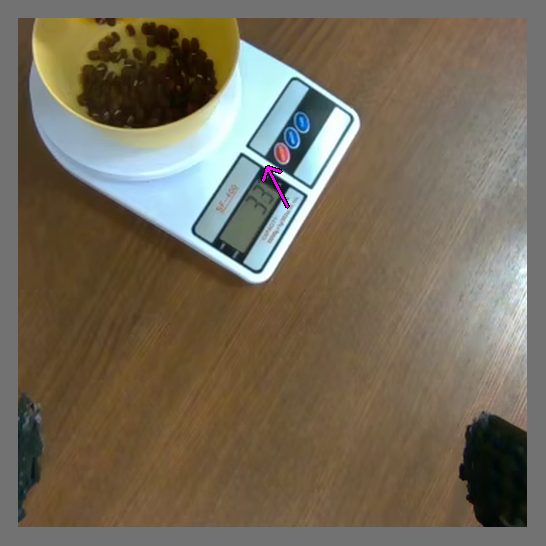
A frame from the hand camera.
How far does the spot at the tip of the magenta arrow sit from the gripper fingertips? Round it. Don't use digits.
Twenty-five centimetres.
